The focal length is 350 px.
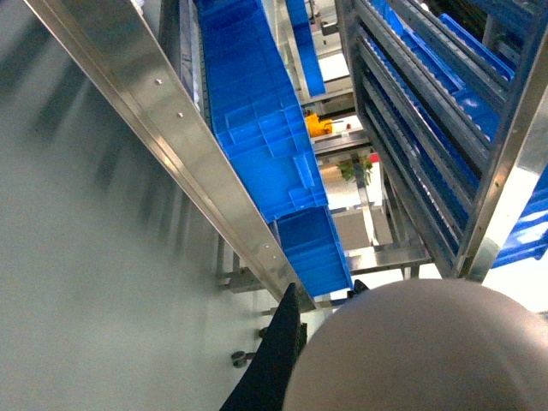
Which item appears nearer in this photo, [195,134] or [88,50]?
[88,50]

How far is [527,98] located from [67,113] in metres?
0.826

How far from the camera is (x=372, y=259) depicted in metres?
1.272

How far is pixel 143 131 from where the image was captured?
534 millimetres

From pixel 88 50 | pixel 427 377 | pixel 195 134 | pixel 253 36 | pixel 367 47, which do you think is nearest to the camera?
pixel 427 377

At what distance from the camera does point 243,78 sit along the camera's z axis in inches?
26.18

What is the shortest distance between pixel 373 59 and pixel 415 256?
766mm

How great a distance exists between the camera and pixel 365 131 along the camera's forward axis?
1.603m

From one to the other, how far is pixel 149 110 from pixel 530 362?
1.721 feet

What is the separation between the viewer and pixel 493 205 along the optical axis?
0.718 meters

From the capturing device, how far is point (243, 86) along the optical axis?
651 mm

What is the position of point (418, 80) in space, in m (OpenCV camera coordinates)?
(0.383, -0.381, 0.971)

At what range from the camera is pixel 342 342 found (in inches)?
3.16

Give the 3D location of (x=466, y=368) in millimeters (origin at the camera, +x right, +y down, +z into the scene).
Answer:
(36, 30, 68)

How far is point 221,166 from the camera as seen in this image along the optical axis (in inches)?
24.23

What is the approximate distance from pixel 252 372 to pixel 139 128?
1.682 feet

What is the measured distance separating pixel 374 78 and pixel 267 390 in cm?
152.8

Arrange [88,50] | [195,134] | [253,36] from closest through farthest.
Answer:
[88,50] → [195,134] → [253,36]

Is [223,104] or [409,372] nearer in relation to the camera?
[409,372]

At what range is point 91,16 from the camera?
1.223ft

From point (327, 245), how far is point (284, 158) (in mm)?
324

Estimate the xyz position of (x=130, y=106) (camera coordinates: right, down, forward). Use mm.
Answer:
(-218, -155, 493)

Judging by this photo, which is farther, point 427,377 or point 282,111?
point 282,111
